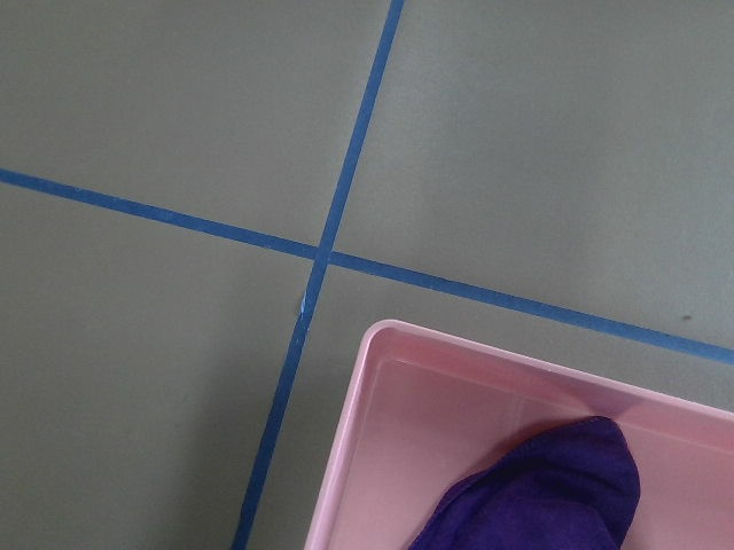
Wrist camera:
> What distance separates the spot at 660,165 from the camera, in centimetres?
39.9 cm
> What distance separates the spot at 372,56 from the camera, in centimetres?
42.1 cm
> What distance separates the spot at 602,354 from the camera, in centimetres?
36.9 cm
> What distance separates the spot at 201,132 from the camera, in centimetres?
40.8 cm
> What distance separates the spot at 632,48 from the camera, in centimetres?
42.2 cm
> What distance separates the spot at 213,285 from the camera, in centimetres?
38.1 cm
